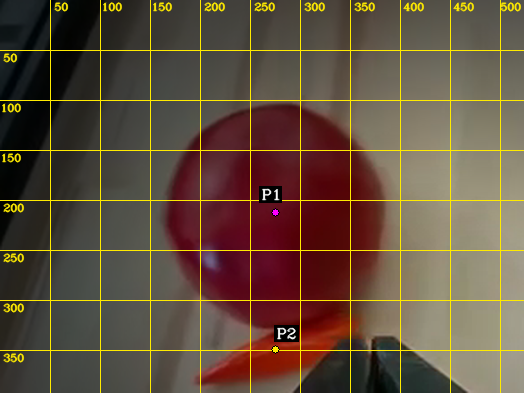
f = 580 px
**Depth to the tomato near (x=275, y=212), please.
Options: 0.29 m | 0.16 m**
0.16 m

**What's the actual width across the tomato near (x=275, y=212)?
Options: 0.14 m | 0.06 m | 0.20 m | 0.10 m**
0.06 m

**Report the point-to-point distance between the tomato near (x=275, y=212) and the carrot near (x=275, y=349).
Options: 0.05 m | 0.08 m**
0.05 m

